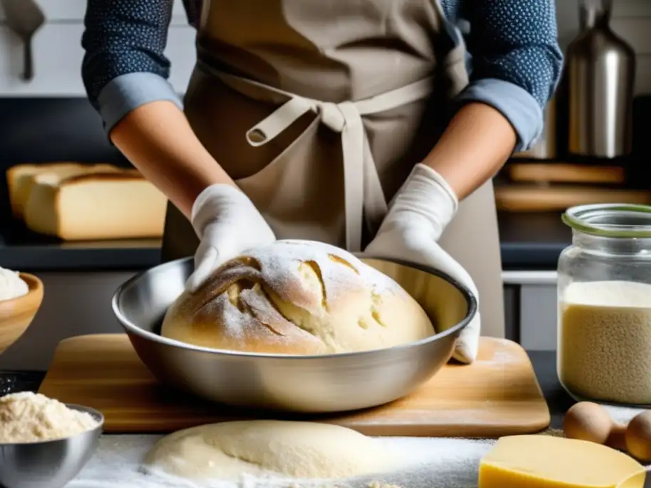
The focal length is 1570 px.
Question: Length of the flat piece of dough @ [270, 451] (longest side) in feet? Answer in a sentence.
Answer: From one end to the other, the flat piece of dough @ [270, 451] is roughly 0.6 ft.

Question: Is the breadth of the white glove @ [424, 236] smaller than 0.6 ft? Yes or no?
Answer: yes

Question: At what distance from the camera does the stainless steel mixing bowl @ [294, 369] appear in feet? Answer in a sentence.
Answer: The stainless steel mixing bowl @ [294, 369] lies at roughly 4.0 ft from the camera.

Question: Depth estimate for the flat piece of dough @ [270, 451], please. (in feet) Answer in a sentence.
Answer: The flat piece of dough @ [270, 451] appears at a camera distance of 3.9 ft.

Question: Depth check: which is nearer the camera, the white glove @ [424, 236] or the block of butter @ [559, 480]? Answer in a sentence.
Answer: Checking the white glove @ [424, 236] against the block of butter @ [559, 480], the one with less depth is the block of butter.

